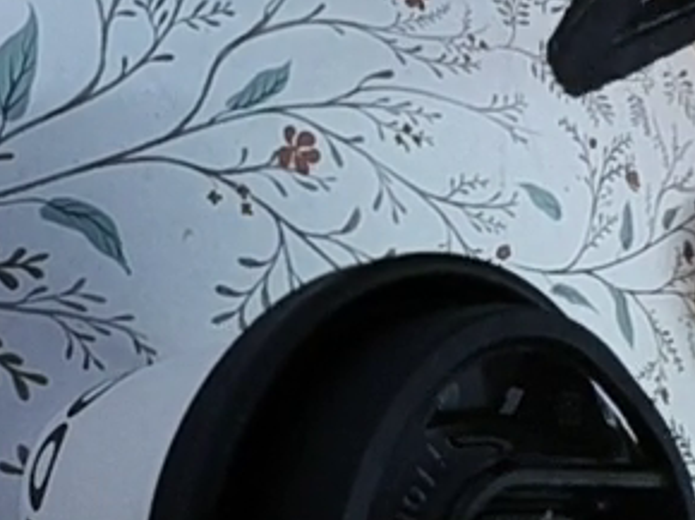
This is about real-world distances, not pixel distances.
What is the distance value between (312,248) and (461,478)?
0.145 m

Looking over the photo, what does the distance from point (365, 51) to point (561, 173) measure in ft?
0.351

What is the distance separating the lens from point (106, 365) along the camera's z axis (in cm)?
19.4

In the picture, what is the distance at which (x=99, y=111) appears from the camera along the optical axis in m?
0.203

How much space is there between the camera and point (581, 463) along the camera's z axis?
4.37 inches

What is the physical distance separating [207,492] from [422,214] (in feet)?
0.624

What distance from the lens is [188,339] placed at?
0.685 feet

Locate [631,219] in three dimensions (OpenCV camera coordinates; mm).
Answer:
(128, -16, 353)

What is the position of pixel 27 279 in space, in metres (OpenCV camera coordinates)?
(-0.076, 0.006, 0.184)

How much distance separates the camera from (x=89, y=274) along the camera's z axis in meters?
0.195

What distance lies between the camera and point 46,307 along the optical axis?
0.186 meters

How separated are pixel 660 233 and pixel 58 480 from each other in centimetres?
29.3

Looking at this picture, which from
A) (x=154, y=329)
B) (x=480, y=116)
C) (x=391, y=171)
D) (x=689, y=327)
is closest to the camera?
(x=154, y=329)

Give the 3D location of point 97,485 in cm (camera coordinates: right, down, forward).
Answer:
(-5.8, 5.4, 18.2)

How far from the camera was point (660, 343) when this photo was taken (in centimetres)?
35.3

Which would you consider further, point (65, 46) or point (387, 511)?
point (65, 46)

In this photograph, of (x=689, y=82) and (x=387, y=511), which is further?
(x=689, y=82)

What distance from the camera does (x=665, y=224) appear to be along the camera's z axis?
37.5cm

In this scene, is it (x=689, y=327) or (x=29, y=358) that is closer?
(x=29, y=358)

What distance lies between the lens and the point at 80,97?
200 millimetres

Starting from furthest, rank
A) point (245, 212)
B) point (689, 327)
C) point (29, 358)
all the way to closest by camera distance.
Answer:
point (689, 327)
point (245, 212)
point (29, 358)

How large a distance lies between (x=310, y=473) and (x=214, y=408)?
13mm

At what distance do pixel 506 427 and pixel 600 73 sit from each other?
0.303 ft
